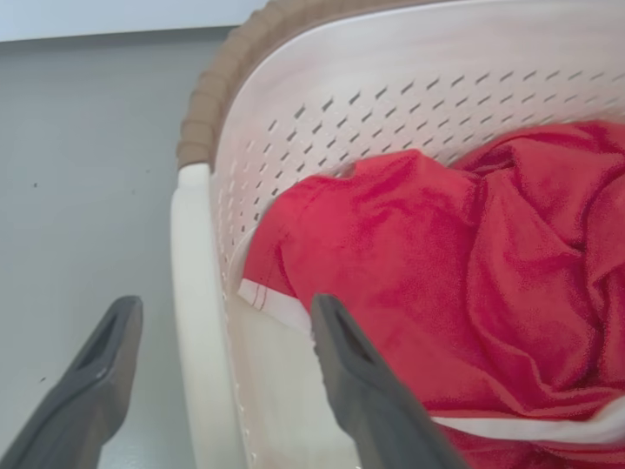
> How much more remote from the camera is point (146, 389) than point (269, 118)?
about 1.9 in
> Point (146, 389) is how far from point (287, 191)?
about 5.6 in
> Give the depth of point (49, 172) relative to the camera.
about 9.9 in
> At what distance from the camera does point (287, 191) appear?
about 9.7 in
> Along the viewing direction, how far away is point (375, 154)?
about 10.0 in
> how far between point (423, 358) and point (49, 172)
about 9.8 in
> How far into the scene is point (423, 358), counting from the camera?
about 9.2 in
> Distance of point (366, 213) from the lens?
about 10.2 in
